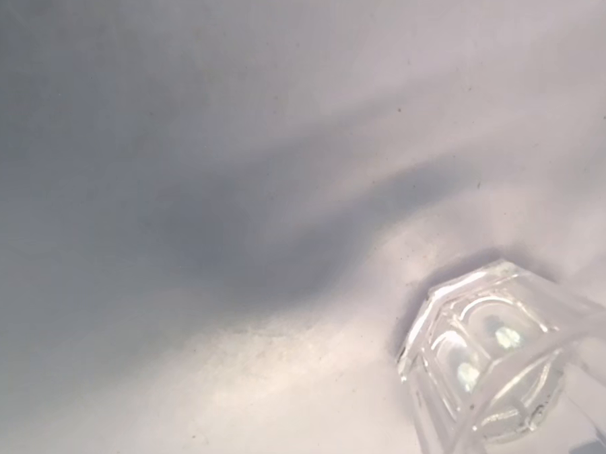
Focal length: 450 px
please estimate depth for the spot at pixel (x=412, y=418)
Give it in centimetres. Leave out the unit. 14.8
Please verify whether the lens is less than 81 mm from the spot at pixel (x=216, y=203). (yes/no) no
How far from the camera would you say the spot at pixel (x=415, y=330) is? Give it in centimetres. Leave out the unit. 14.0
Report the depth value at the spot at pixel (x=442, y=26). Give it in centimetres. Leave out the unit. 11.7
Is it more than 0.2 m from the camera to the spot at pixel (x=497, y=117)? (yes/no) no
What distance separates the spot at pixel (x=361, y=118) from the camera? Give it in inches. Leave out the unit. 4.8
